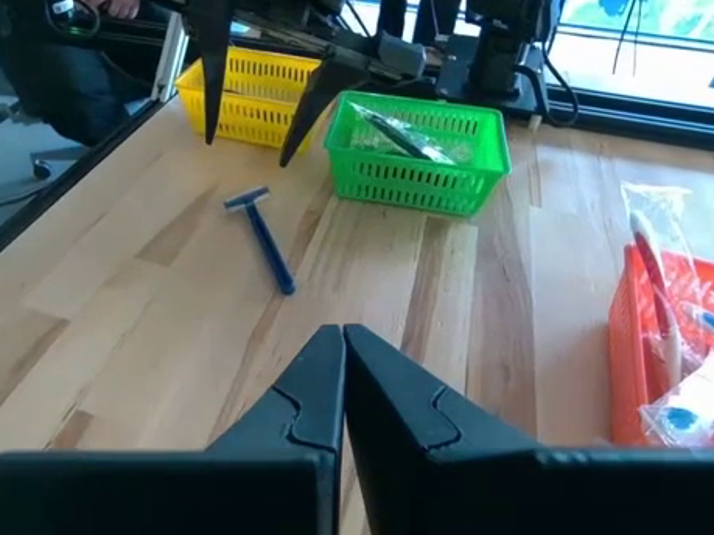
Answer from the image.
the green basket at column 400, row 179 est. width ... 154 millimeters
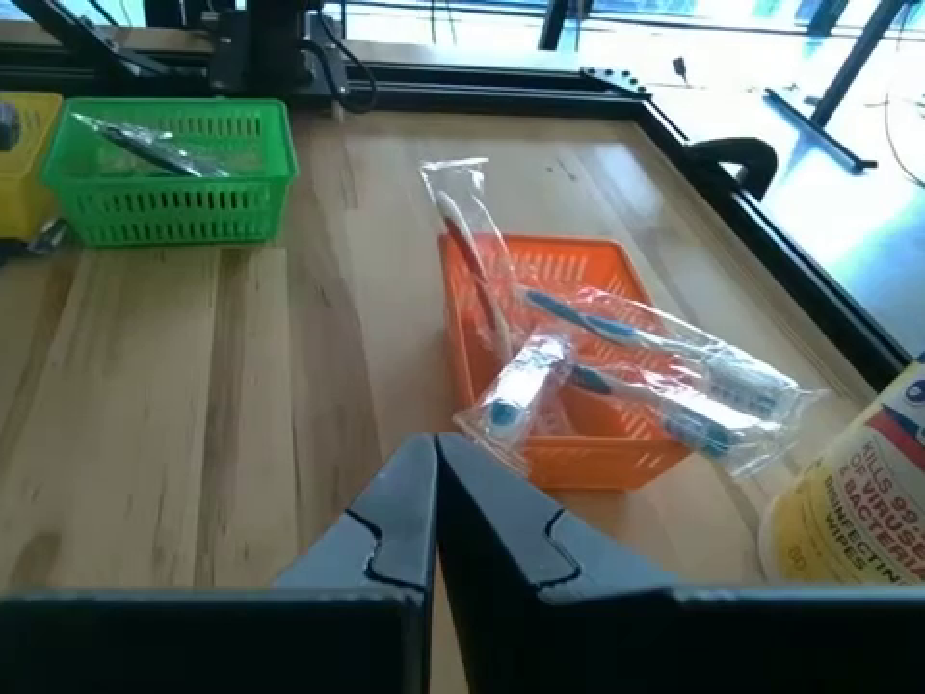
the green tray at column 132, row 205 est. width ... 149 millimeters
